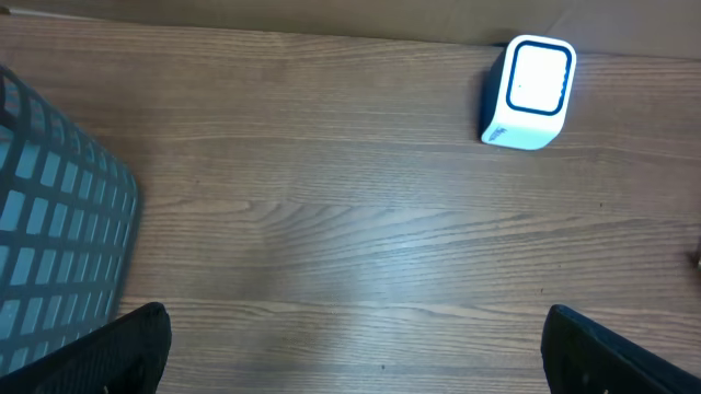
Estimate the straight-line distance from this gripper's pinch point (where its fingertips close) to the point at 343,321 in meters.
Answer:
0.359

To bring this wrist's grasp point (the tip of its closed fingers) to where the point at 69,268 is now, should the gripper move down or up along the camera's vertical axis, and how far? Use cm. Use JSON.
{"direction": "down", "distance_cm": 2.6}

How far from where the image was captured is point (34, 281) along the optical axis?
10.22 inches

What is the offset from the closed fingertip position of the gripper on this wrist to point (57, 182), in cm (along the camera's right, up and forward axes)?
(-22.8, 4.6, 17.8)

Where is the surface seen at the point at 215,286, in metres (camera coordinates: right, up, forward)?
(-0.169, -0.108, 0.435)

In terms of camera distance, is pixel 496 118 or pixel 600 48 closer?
pixel 496 118

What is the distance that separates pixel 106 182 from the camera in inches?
13.63

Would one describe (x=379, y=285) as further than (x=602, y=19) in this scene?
No

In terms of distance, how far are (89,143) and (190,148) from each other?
5.91 inches

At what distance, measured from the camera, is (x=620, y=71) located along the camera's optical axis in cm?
53.6

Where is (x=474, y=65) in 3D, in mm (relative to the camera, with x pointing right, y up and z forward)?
(181, 197, 524)

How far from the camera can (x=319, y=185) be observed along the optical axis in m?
0.470

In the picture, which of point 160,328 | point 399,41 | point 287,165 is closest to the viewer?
point 160,328

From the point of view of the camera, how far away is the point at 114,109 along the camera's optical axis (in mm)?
477

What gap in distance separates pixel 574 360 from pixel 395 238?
15.16 inches

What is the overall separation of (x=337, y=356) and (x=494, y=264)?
0.230 metres

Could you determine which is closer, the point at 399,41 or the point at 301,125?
the point at 301,125

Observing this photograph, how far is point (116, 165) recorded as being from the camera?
0.377m

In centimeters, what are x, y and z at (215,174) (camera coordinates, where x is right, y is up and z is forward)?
(-18.0, 3.1, 46.5)

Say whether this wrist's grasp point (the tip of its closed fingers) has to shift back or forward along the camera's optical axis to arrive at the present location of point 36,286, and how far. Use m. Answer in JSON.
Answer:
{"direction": "forward", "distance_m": 0.167}

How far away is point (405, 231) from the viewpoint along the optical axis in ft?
1.520

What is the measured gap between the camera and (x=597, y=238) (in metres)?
0.476

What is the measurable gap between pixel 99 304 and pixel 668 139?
0.763 m

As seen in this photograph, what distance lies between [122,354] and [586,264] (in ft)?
1.753

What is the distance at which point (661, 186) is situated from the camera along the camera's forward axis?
0.498 m

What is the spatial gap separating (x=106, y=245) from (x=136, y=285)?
9.3 centimetres

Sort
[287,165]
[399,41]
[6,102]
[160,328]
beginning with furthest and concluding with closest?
[399,41] → [287,165] → [6,102] → [160,328]
